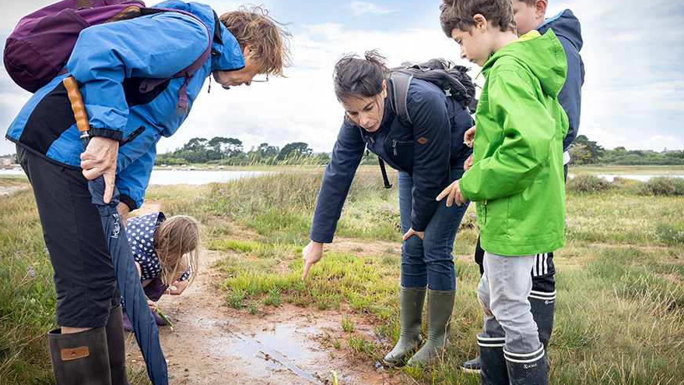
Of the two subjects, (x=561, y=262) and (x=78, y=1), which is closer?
(x=78, y=1)

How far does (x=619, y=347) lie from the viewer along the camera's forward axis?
3002mm

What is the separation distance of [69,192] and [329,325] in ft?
8.02

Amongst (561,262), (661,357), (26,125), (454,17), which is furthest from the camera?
(561,262)

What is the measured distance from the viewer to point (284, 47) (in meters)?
2.43

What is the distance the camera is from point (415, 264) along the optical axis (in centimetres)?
314

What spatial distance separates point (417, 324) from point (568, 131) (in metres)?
1.62

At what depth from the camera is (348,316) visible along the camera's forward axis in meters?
3.97

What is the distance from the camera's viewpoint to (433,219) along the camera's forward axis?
9.49 feet

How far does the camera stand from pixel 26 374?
2438 millimetres

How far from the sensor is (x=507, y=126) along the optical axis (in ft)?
5.95

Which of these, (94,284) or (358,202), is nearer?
(94,284)

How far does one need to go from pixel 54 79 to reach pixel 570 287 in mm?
4512

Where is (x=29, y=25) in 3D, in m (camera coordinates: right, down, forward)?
(-1.14, -0.61, 1.84)

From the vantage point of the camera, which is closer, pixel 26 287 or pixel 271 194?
pixel 26 287

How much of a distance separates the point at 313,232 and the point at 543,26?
186cm

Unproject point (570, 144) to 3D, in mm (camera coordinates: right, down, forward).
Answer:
(1186, -249, 2415)

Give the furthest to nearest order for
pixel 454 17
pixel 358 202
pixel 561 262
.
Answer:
pixel 358 202, pixel 561 262, pixel 454 17

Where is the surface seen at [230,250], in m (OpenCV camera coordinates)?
(-1.48, 0.78, 6.48)

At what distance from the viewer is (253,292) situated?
4509 millimetres

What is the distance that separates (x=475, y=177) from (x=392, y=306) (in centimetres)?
239

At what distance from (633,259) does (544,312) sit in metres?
5.28

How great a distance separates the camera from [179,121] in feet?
6.94
